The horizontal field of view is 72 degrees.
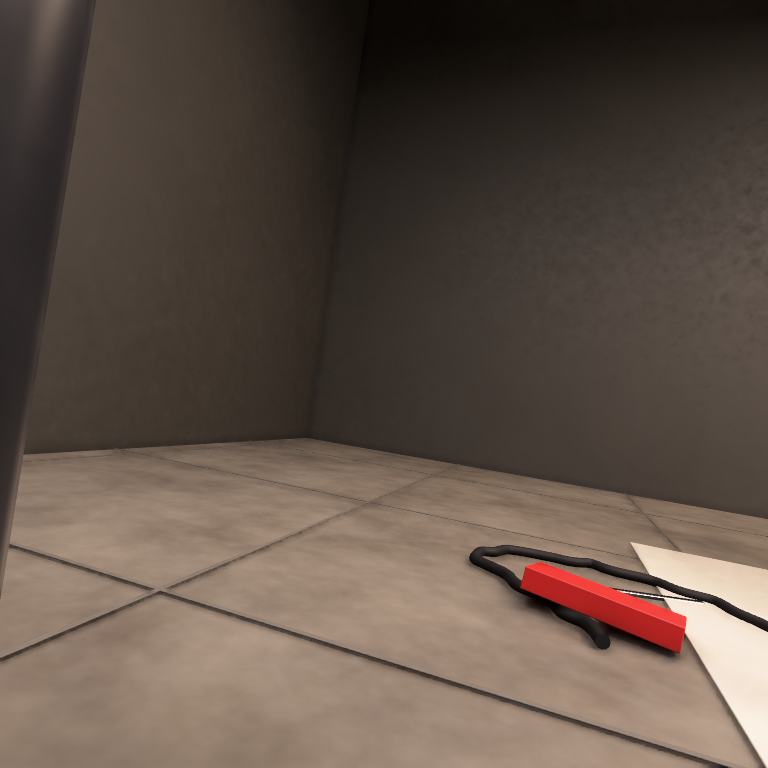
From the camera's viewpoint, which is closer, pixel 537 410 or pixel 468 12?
pixel 537 410

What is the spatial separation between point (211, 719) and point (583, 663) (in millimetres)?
447

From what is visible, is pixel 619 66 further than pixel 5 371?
Yes

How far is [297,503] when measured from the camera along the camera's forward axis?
1314mm

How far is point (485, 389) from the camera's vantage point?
275.3cm

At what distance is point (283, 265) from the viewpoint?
101.70 inches

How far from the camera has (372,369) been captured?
2956 mm

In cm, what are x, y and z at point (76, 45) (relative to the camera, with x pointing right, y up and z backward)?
(-6.8, 7.5, -11.7)

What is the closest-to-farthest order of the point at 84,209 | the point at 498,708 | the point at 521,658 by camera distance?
the point at 498,708, the point at 521,658, the point at 84,209

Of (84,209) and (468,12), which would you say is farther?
(468,12)

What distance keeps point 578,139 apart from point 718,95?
637 millimetres

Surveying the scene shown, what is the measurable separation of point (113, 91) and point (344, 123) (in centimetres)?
168.2

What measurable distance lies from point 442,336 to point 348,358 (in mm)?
554

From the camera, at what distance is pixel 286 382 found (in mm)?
2756

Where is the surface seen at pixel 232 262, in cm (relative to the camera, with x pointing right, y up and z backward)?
(-63.2, 50.7, -220.0)

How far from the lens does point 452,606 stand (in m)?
0.78

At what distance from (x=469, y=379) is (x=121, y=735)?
2478 mm

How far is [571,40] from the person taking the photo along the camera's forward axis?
8.992 feet

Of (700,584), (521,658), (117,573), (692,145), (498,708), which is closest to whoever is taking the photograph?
(498,708)

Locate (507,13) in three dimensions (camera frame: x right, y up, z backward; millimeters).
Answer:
(669, 2007, -2858)

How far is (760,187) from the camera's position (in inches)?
95.52

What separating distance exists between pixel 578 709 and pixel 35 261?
2.054 ft

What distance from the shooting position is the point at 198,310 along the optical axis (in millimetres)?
2037
